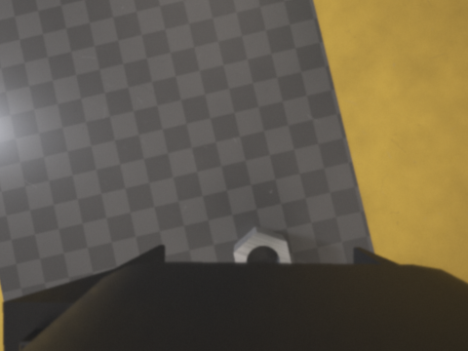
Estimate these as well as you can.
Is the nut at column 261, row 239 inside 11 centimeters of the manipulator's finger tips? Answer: Yes
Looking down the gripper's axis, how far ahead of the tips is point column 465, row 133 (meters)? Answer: Around 0.074 meters forward.
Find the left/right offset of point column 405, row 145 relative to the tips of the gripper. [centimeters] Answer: From here, 12.0 centimeters right.
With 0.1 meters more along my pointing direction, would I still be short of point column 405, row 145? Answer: No
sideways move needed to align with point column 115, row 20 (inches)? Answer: It's 4.4 inches left.
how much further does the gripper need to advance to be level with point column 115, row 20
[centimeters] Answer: That'd be 8.2 centimeters.
